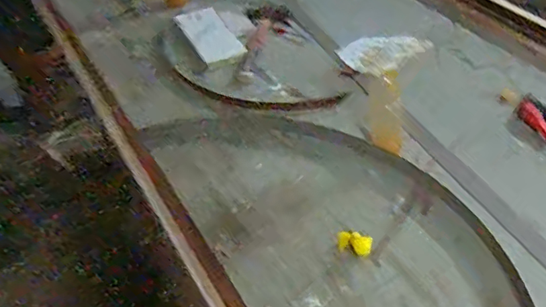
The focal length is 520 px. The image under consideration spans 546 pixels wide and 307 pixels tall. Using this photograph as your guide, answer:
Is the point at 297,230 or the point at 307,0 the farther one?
the point at 307,0

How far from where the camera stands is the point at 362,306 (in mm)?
728

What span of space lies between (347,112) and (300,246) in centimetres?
29.9

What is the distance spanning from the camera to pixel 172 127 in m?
1.036

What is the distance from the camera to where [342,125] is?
0.991m

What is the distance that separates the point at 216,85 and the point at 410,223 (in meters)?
0.619

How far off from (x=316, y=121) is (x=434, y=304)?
44.1 cm

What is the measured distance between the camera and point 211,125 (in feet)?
3.428

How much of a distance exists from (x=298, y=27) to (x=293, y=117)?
1.137 ft

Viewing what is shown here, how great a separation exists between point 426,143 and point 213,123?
40.9 centimetres

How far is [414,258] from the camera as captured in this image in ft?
2.503

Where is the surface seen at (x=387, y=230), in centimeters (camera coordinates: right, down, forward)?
(18.2, 12.2, 80.4)

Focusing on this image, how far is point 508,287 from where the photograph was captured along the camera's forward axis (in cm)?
70.5

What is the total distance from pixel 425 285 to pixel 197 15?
773 mm

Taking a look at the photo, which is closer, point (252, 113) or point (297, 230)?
point (297, 230)

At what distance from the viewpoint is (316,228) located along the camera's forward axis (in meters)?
0.841

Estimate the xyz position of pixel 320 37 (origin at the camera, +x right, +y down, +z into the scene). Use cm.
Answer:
(12.9, -30.0, 138.2)

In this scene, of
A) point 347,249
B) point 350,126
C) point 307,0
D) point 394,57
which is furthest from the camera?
point 307,0

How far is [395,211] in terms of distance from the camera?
2.686 ft

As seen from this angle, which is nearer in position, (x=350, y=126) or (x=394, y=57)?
(x=394, y=57)

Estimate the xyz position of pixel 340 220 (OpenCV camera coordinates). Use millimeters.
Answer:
(111, 108, 835)

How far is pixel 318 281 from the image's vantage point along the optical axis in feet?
2.520

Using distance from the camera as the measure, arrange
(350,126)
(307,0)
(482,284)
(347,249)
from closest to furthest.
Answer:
(482,284)
(347,249)
(350,126)
(307,0)
